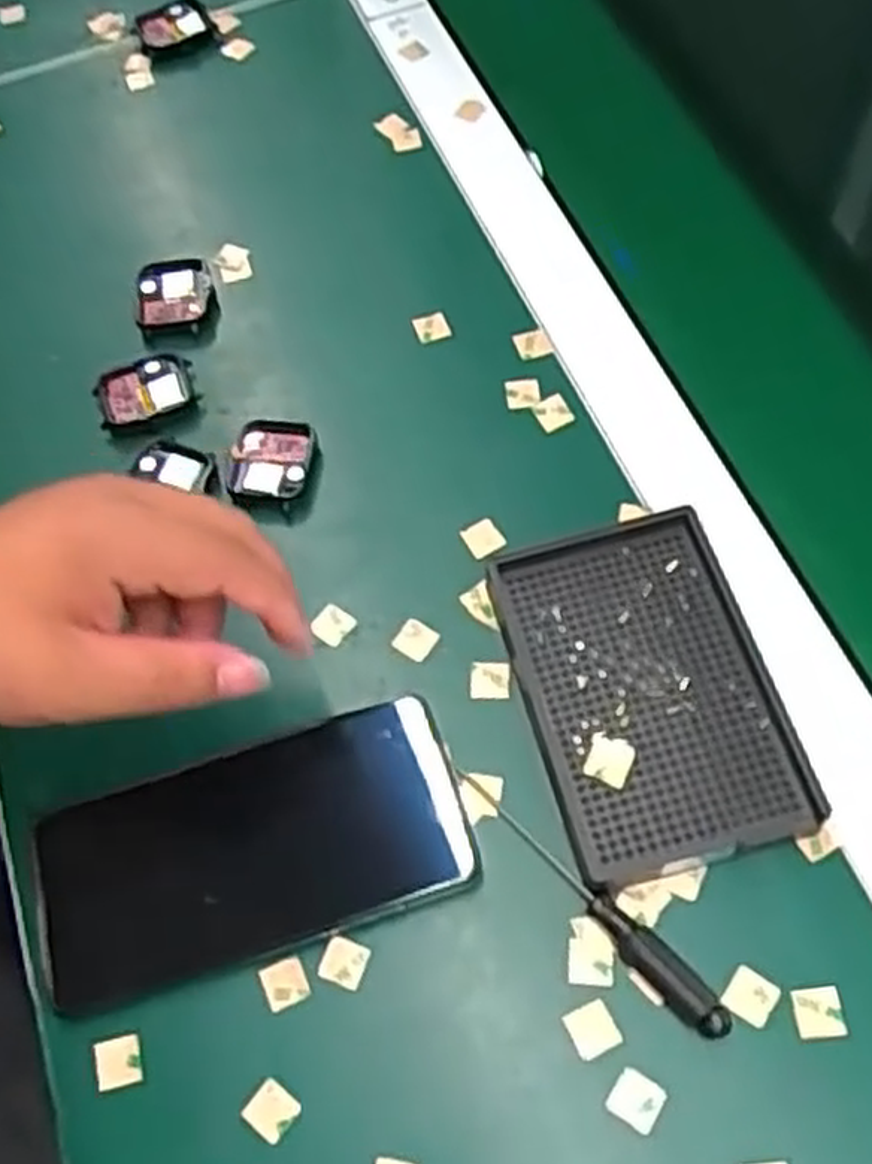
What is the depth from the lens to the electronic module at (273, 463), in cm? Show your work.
Edges: (229, 462), (317, 462)
Physical span across the line of sight ≈ 4.1 cm
Span in pixels = 317 - 229 = 88 px
Focal length ≈ 1110 px
Distance = focal length · physical span / span in pixels = 1110 · 4.1 / 88 = 51.7 cm
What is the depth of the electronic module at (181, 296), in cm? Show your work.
Edges: (135, 295), (216, 295)
Physical span across the line of sight ≈ 4.1 cm
Span in pixels = 216 - 135 = 81 px
Distance = focal length · physical span / span in pixels = 1110 · 4.1 / 81 = 56.2 cm
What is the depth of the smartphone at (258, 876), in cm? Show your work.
Edges: (41, 927), (458, 786)
Physical span across the line of sight ≈ 16.7 cm
Span in pixels = √((458 - 41)² + (927 - 786)²) = 440 px
Distance = focal length · physical span / span in pixels = 1110 · 16.7 / 440 = 42.1 cm
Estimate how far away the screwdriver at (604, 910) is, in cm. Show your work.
Edges: (459, 771), (726, 1036)
Physical span across the line of sight ≈ 13.7 cm
Span in pixels = √((726 - 459)² + (1036 - 771)²) = 376 px
Distance = focal length · physical span / span in pixels = 1110 · 13.7 / 376 = 40.4 cm
